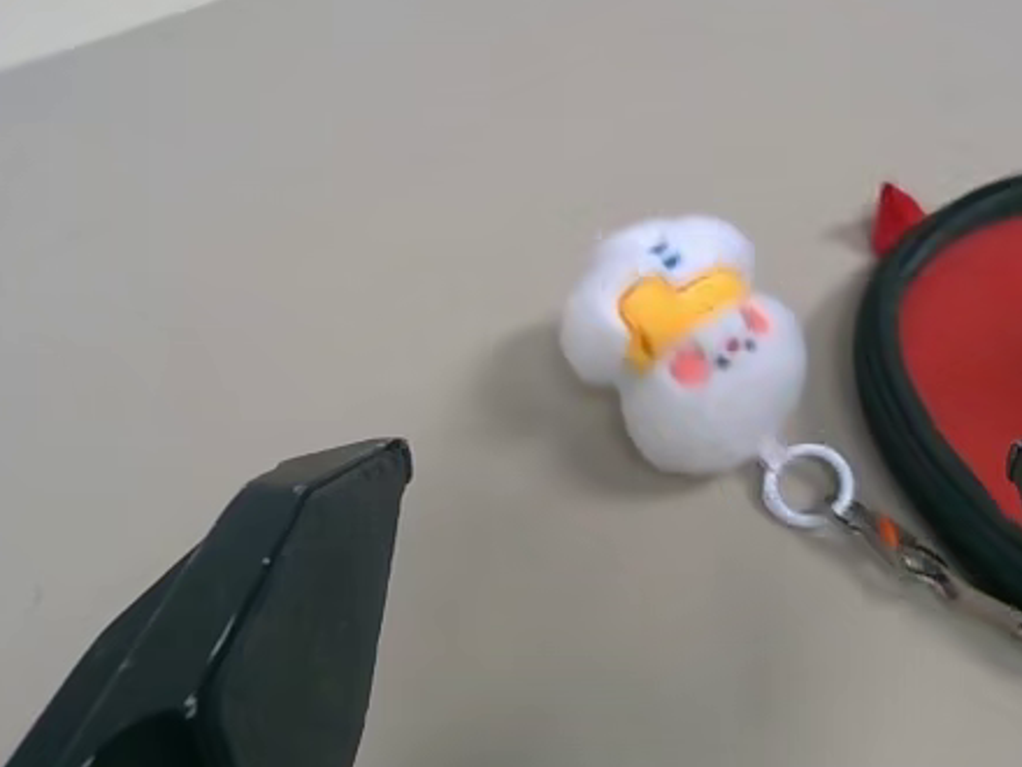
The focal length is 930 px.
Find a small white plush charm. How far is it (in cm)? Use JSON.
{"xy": [667, 324], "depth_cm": 20.4}
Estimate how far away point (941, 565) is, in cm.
20.2
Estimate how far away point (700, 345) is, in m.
0.203
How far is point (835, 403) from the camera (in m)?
0.236
